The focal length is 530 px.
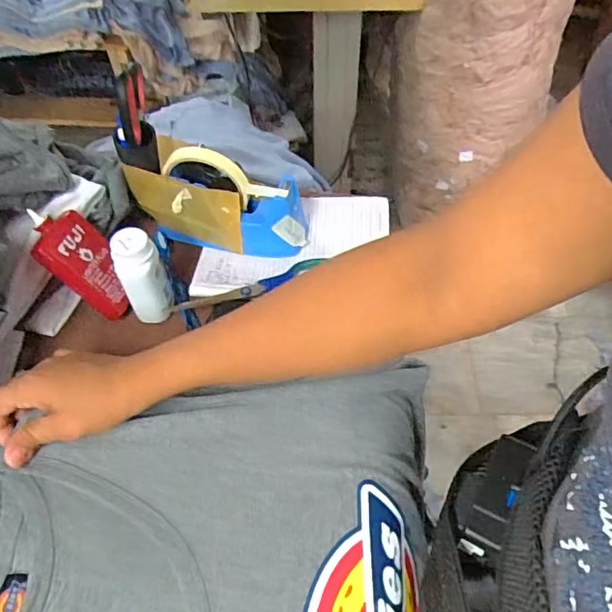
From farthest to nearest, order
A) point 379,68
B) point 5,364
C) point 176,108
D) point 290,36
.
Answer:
point 290,36 > point 379,68 > point 176,108 > point 5,364

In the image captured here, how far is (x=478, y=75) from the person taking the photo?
116.9 cm

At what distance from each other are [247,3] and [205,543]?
1172 millimetres

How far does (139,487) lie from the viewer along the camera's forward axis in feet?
1.285

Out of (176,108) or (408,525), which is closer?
(408,525)

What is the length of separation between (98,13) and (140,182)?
4.102ft

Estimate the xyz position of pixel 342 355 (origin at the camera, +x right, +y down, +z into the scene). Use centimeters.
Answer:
(2.5, 3.4, 36.7)

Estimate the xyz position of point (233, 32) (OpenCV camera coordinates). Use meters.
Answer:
(-0.193, -0.722, 1.414)

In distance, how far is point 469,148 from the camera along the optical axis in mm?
1273

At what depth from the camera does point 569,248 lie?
0.258m

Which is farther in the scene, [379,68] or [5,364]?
[379,68]

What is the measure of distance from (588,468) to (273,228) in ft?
1.211

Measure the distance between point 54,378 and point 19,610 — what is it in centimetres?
15.0

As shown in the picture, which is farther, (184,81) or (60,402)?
(184,81)

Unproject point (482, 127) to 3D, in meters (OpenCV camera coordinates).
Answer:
(0.408, -0.411, 1.235)

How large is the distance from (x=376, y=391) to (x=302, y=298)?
130mm

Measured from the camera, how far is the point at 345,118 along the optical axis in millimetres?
1681

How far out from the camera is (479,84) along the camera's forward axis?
46.44 inches

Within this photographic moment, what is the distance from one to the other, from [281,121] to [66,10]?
727 mm

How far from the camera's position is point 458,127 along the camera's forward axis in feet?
4.089

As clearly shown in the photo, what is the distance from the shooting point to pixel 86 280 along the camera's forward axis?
1.664 ft

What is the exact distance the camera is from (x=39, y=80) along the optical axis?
6.919 ft

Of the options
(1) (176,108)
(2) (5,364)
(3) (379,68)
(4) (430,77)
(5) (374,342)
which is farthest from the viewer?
(3) (379,68)
